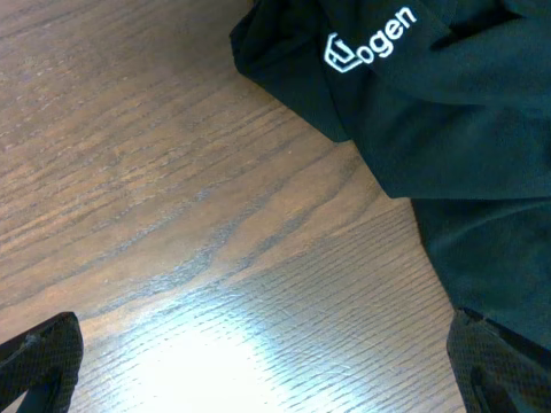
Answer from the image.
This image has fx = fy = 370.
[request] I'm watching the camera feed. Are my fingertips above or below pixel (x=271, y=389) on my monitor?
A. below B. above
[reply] B
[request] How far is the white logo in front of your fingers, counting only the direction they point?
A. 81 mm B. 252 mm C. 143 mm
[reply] C
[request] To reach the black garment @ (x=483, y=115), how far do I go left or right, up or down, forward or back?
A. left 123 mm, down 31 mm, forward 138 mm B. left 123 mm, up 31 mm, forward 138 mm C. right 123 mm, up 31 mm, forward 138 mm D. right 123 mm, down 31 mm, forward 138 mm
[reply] C
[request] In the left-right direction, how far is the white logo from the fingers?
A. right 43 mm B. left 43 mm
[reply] A
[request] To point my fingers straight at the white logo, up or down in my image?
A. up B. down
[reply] A
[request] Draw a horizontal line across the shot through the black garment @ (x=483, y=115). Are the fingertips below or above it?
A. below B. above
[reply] A
